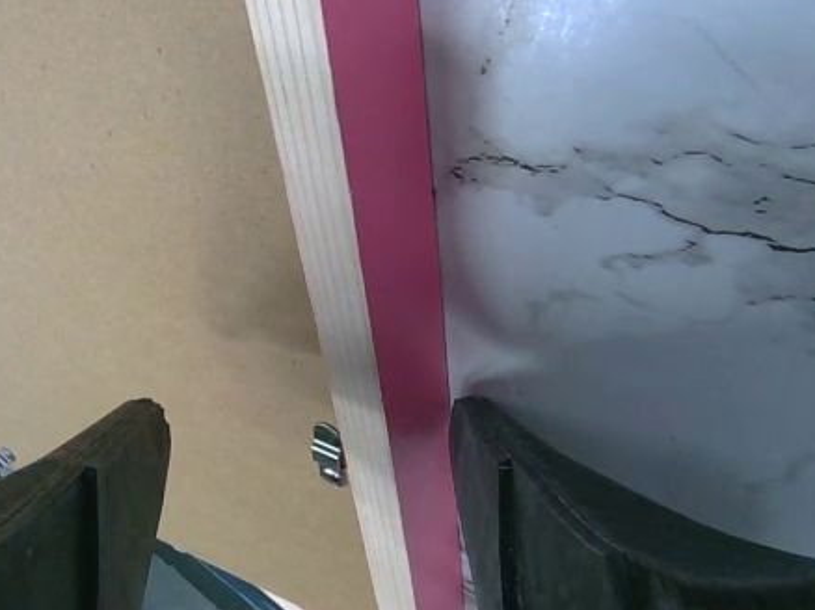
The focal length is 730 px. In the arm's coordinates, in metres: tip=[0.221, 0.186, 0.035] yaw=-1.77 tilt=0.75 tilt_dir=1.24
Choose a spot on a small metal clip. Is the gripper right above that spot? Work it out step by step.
Small metal clip: at (324, 447)
Going straight down, the gripper lands at: (335, 390)
Offset right in the image ≈ -0.003 m
Offset up in the image ≈ -0.023 m
Image right, in the arm's axes = (cos(yaw), sin(yaw)) = (cos(-1.77), sin(-1.77)) = (-0.198, -0.980)
Image up, in the arm's axes = (-sin(yaw), cos(yaw)) = (0.980, -0.198)
Move = offset right · image right + offset up · image up = -0.003 · (-0.198, -0.980) + (-0.023) · (0.980, -0.198) = (-0.022, 0.007) m
New position = tip + move = (0.221, 0.186) + (-0.022, 0.007) = (0.199, 0.193) m
Length of the move = √((-0.022)² + 0.007²) = 0.023 m
Lined up (within 0.02 m)? 0.023 ≥ 0.02, so no
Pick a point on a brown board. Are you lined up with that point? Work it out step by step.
Brown board: at (10, 177)
Going straight down, the gripper lands at: (335, 390)
Offset right in the image ≈ -0.102 m
Offset up in the image ≈ 0.014 m
Image right, in the arm's axes = (cos(yaw), sin(yaw)) = (cos(-1.77), sin(-1.77)) = (-0.198, -0.980)
Image up, in the arm's axes = (-sin(yaw), cos(yaw)) = (0.980, -0.198)
Move = offset right · image right + offset up · image up = -0.102 · (-0.198, -0.980) + 0.014 · (0.980, -0.198) = (0.034, 0.097) m
New position = tip + move = (0.221, 0.186) + (0.034, 0.097) = (0.255, 0.283) m
Length of the move = √(0.034² + 0.097²) = 0.103 m
Lined up (within 0.02 m)? 0.103 ≥ 0.02, so no
